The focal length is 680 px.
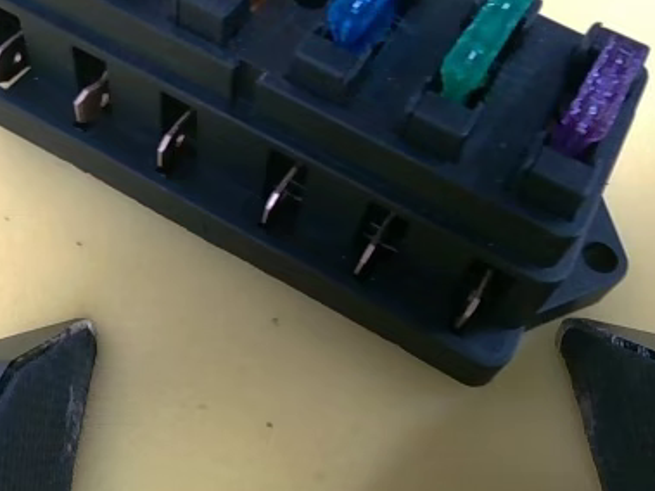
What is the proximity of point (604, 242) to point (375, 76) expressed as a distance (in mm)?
49

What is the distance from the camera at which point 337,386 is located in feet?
0.34

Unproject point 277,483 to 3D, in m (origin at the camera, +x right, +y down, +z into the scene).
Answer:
(-0.007, 0.033, 0.093)

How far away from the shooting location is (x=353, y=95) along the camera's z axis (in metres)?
0.09

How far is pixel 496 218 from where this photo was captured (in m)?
0.09

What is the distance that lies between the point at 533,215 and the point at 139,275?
0.196ft

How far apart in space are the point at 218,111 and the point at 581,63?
0.05m

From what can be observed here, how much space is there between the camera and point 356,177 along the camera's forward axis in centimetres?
9.2

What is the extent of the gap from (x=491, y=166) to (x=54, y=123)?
2.66 inches

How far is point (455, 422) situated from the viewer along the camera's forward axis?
103mm

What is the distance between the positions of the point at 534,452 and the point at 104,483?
2.47 inches

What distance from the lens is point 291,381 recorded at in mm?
102

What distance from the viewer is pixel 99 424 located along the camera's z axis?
0.305 feet

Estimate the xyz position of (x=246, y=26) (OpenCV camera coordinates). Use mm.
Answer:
(-11, -29, 92)

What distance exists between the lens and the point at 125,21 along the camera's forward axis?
94mm

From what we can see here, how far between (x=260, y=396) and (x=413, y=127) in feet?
0.15

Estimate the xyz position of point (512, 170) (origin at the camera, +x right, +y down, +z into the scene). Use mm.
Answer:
(22, -9, 86)

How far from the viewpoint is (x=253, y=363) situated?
102mm
